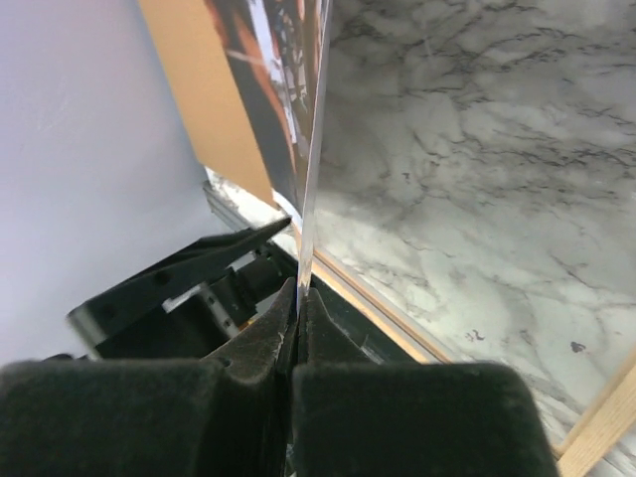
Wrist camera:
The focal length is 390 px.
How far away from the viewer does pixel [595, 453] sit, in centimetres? 23.6 cm
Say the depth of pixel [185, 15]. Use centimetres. 47.1 cm
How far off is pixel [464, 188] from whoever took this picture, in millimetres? 246 mm
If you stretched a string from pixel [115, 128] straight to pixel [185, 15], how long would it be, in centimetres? 28.4 cm
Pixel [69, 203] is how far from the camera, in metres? 0.677 m
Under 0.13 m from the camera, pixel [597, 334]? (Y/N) N
